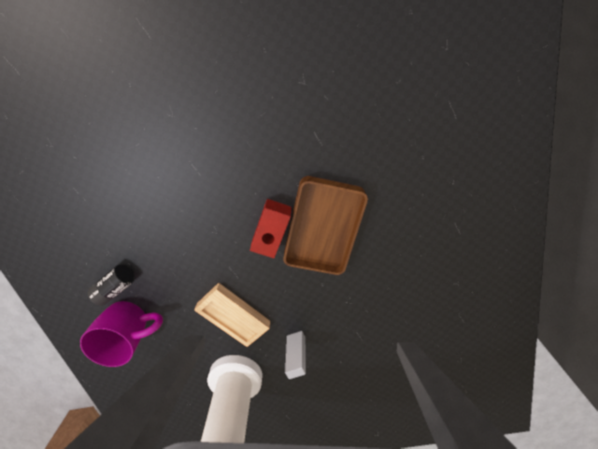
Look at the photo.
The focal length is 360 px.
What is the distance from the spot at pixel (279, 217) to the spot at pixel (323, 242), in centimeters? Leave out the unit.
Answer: 8
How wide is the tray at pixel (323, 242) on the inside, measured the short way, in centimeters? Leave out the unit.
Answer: 8
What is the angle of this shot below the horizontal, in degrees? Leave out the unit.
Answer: 64
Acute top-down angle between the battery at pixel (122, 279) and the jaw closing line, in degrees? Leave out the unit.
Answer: 40
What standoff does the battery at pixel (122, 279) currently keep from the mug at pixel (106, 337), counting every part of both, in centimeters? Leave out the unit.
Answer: 1
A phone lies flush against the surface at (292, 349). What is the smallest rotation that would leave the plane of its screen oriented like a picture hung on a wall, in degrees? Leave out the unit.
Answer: 0
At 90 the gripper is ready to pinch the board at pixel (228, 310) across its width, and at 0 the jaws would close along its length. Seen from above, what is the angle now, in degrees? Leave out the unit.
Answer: 43
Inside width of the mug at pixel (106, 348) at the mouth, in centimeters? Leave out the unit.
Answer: 7
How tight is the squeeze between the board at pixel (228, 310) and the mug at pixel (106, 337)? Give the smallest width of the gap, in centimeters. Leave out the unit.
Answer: 5
